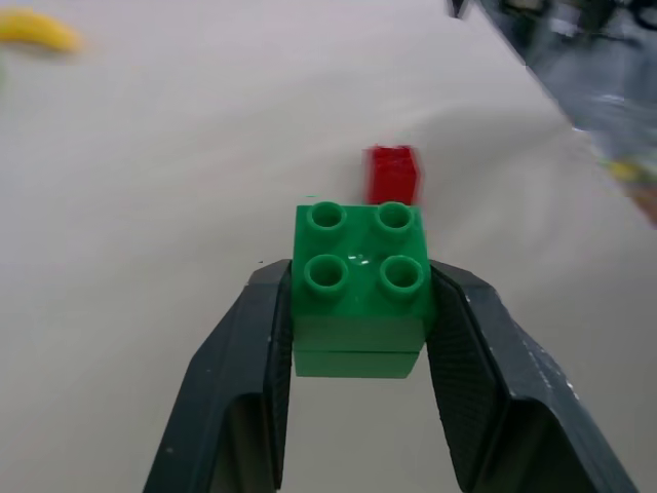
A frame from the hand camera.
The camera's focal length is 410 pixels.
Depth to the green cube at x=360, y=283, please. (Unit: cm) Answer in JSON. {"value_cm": 8.9}
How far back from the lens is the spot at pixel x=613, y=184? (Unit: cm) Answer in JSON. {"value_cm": 29.4}
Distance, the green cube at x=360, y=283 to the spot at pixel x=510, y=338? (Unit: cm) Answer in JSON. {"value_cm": 3.3}
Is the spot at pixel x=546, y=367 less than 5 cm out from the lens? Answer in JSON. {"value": false}
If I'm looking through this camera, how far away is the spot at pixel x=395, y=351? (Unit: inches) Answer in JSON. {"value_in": 3.9}
